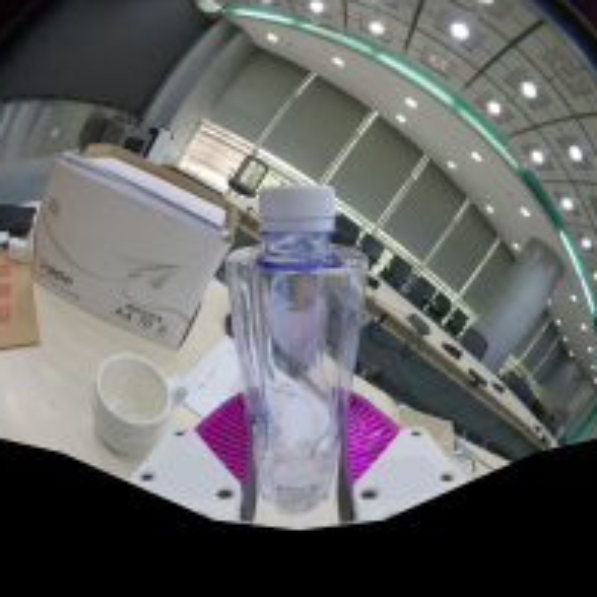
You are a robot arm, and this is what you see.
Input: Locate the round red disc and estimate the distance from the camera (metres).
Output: Not found
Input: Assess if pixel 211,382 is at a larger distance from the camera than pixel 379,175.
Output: No
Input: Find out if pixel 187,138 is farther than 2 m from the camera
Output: Yes
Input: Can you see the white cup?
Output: Yes
